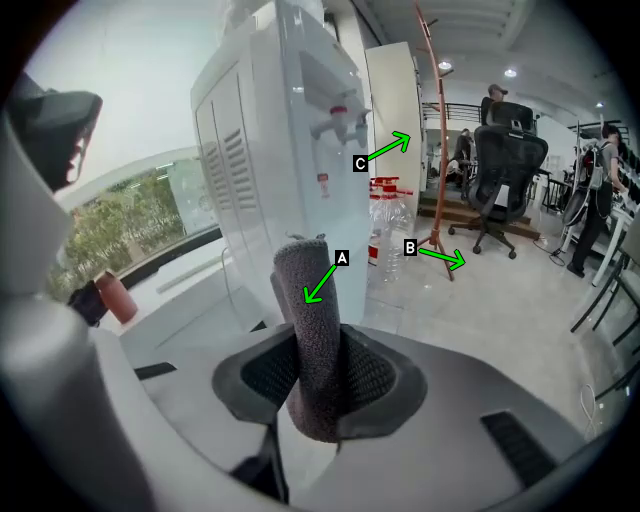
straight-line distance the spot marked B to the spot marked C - 112.4 centimeters
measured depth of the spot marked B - 87.3 centimeters
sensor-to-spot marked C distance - 101.9 centimeters
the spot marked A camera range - 6.5 centimeters
